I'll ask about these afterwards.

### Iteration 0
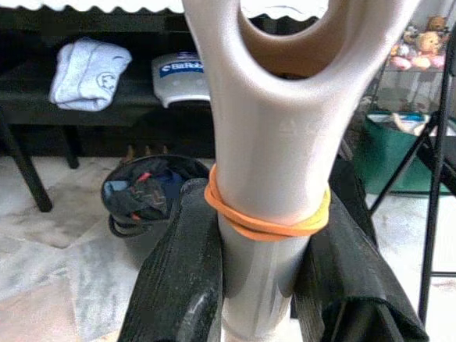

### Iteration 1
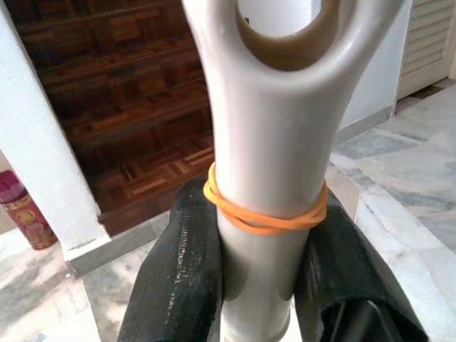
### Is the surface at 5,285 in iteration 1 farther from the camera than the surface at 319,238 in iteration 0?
Yep.

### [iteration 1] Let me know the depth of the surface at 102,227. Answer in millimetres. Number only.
1016

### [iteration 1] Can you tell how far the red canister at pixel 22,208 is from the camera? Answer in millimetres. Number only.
1078

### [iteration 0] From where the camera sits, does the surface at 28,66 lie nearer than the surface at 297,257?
Nope.

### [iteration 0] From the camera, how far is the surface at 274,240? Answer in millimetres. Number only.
62

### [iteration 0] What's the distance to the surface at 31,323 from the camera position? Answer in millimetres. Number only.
815

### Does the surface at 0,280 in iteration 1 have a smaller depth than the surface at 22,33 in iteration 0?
Nope.

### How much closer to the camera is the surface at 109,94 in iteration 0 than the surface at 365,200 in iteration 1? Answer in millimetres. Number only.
353

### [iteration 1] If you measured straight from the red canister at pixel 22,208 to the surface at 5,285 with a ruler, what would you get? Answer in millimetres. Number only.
258

